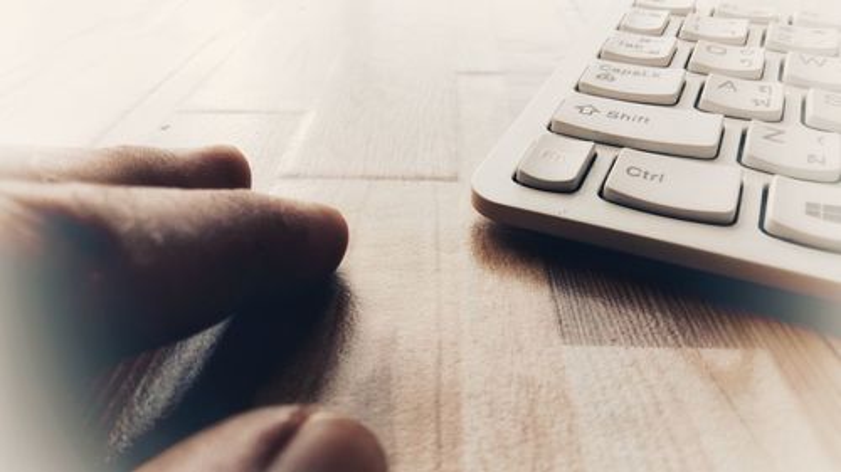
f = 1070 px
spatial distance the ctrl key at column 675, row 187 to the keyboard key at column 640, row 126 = 2.1 centimetres
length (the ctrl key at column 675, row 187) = 2.4 centimetres
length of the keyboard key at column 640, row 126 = 3.3 centimetres
